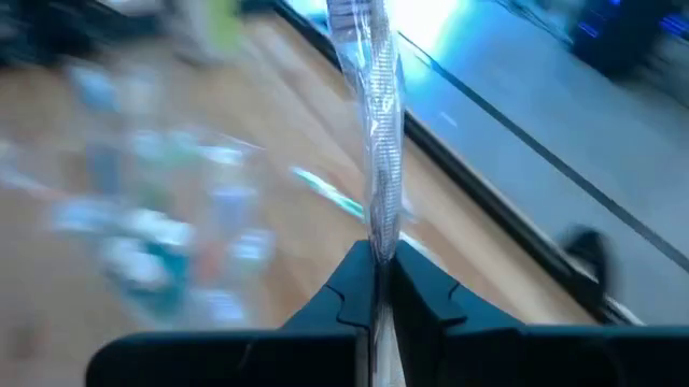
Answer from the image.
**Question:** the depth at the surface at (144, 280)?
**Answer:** The depth is 13.4 in.

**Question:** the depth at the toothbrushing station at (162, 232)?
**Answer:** The depth is 14.6 in.

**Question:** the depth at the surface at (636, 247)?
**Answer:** The depth is 63.3 in.

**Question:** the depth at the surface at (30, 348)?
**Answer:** The depth is 11.6 in.

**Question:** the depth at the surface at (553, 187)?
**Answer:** The depth is 70.0 in.

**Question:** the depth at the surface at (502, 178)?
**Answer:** The depth is 69.6 in.

